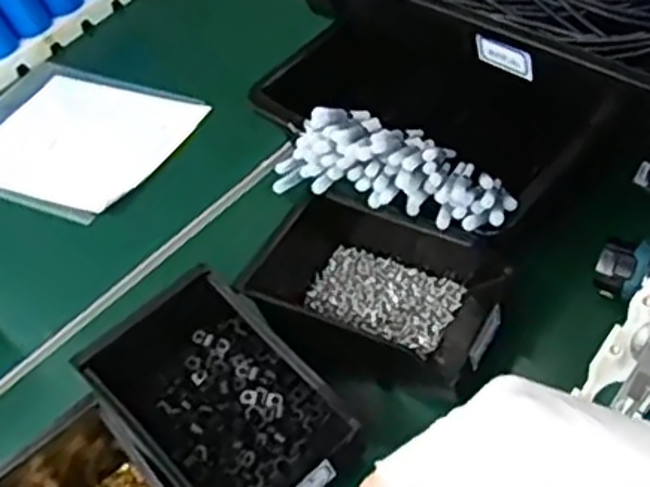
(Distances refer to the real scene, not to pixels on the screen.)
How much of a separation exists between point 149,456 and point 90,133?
1.509ft

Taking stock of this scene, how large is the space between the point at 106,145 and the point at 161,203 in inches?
4.20

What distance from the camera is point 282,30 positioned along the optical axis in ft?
3.65

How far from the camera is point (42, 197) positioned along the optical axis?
2.834 ft

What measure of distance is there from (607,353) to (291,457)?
0.26m

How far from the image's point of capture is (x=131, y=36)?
3.391 feet

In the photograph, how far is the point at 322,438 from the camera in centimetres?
60.0

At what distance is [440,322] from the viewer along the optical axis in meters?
0.63

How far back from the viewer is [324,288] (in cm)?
68.5

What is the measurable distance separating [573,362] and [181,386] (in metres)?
0.29

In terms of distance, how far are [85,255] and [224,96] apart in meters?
0.33

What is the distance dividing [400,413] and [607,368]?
23.2 centimetres

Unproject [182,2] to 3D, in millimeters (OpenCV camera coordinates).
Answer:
(-164, -298, 1070)

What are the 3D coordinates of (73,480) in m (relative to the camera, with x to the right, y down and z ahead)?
(-0.154, 0.152, 0.631)

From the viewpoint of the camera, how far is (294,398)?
0.63 metres

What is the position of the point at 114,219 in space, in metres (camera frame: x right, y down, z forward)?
(-0.177, -0.026, 0.823)

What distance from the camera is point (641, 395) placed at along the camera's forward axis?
0.41 m

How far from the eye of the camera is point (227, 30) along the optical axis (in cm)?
108.4
